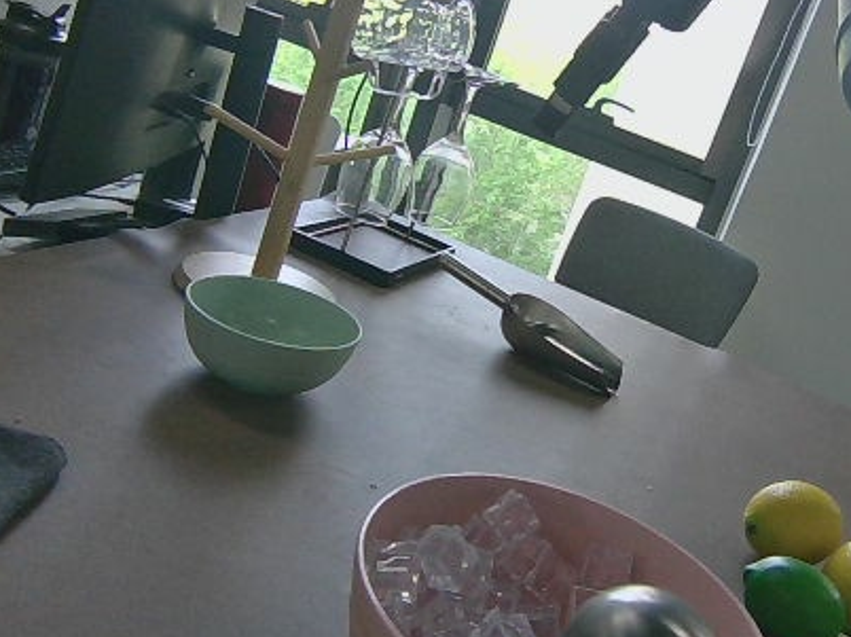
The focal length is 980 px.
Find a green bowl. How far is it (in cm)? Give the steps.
Location: (257, 341)
Edge pixels: (185, 310), (344, 363)
Span in the image = sqrt((344 - 185)^2 + (363 - 310)^2) = 168 px
Physical span ≈ 11.8 cm
Distance from the camera = focal length * physical span / span in the image = 980 * 11.8 / 168 = 68.8 cm
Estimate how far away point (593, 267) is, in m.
2.284
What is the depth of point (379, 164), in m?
1.116
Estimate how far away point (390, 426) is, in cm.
76.9
